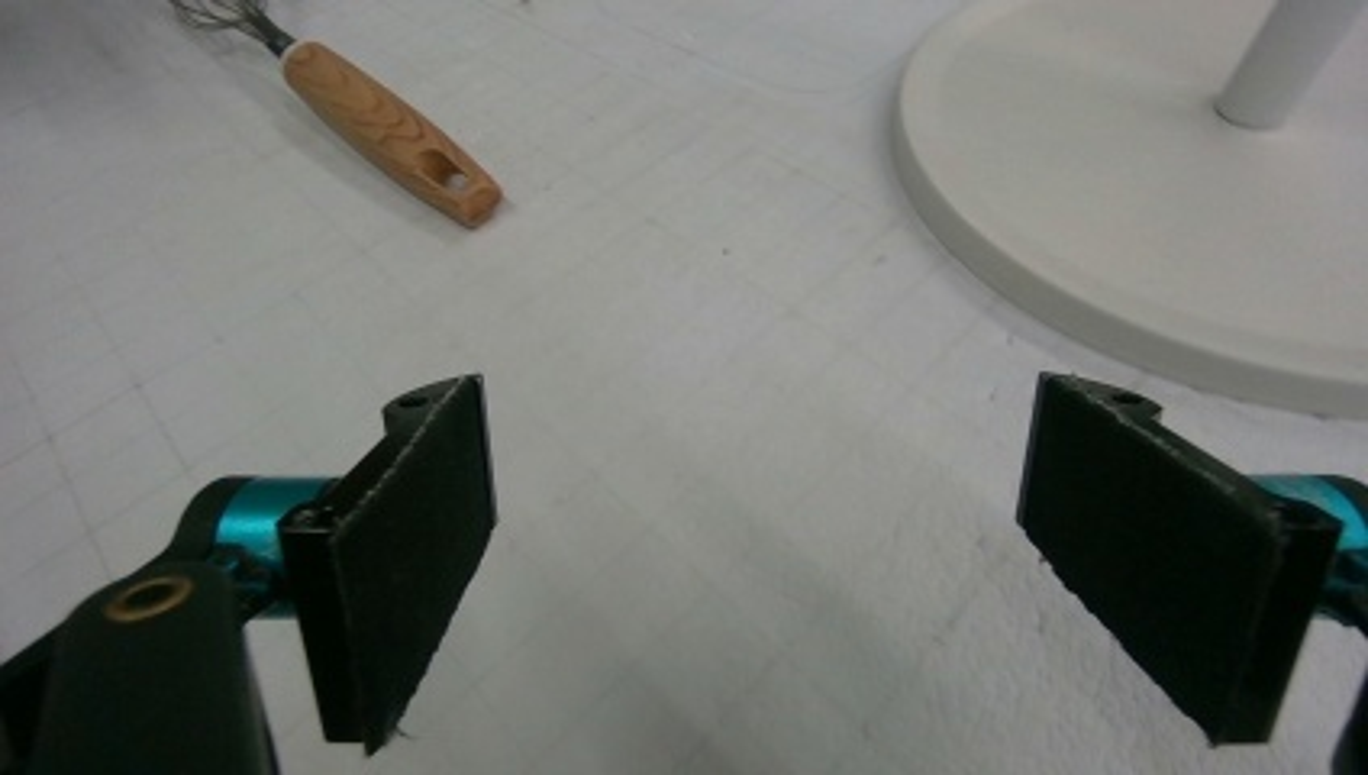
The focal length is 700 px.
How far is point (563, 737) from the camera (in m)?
0.131
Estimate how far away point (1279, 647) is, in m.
0.066
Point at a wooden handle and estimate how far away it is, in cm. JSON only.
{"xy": [385, 130], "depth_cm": 23.2}
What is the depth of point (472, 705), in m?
0.136
